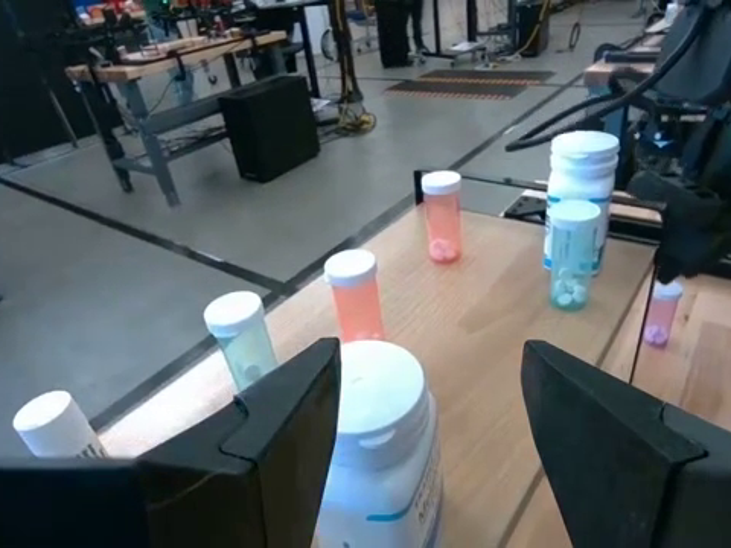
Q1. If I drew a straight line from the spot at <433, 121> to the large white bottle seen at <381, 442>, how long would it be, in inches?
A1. 156.9 in

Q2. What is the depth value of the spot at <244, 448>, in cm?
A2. 6.2 cm

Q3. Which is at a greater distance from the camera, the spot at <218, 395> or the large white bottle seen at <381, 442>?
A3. the spot at <218, 395>

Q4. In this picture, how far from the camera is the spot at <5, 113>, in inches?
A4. 152.7 in

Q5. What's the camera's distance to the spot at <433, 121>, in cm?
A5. 387.6 cm

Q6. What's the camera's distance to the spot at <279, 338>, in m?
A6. 0.309 m

